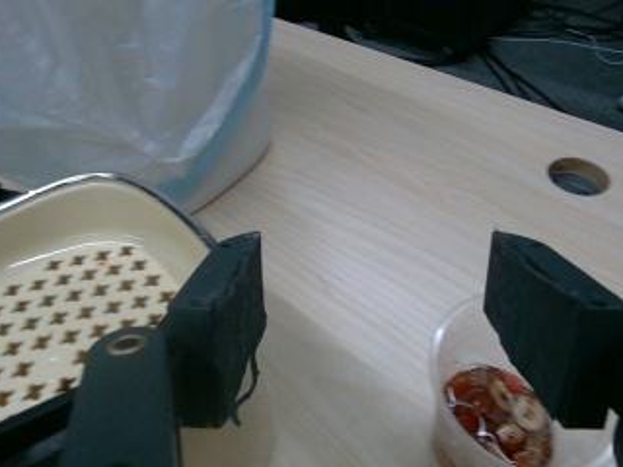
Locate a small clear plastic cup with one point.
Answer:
(495, 413)

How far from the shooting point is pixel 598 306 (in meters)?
0.07

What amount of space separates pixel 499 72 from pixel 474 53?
16.8 cm

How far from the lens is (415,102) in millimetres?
444

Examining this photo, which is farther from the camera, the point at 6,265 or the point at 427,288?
the point at 427,288

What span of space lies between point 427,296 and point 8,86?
27.7 centimetres

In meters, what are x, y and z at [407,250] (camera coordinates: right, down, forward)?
(0.073, 0.012, 0.314)

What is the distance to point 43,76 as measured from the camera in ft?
0.77

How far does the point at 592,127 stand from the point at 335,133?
247 millimetres

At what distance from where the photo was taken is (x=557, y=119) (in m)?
0.40

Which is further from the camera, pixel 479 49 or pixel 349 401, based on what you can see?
pixel 479 49

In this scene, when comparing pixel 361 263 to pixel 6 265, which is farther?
pixel 361 263

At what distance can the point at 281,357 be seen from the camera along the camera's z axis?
0.883 ft

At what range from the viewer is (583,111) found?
1.39 meters

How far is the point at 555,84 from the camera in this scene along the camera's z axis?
4.940ft

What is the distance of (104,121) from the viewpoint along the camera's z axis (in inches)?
10.24

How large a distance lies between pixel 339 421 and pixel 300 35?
0.51m

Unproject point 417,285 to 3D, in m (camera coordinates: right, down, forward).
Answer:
(0.075, 0.036, 0.292)
